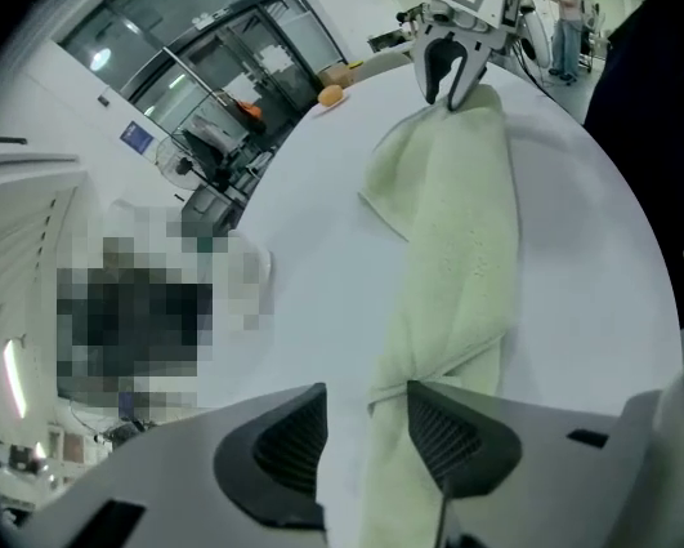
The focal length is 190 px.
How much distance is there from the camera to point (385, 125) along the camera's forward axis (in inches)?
12.45

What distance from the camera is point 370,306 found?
0.179 meters

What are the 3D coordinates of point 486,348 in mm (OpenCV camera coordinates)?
(99, 50, 106)

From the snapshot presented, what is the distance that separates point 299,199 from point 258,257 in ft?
0.409

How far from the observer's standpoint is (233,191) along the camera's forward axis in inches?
109.36

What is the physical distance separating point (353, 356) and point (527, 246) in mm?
182

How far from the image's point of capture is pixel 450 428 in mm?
58

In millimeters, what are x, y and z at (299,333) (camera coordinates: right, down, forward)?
(-49, 66, 211)

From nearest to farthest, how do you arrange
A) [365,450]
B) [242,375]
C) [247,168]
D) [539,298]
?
1. [539,298]
2. [365,450]
3. [242,375]
4. [247,168]

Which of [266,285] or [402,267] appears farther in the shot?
[266,285]

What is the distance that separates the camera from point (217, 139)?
2.282 meters

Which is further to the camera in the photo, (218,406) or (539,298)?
(218,406)

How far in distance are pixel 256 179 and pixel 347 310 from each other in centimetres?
349.0

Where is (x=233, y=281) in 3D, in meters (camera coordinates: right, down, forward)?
(-0.163, 0.010, 0.276)

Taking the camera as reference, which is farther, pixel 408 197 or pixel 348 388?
pixel 408 197

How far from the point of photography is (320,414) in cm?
9.3

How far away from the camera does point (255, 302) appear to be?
27.0 cm

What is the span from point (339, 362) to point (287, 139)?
0.710 meters

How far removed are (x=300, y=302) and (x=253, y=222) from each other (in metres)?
0.277

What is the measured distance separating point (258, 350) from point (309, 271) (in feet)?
0.408

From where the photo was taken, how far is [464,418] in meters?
0.051

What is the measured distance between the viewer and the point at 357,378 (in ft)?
0.509

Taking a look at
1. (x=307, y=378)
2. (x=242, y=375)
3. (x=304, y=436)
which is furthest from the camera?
(x=242, y=375)
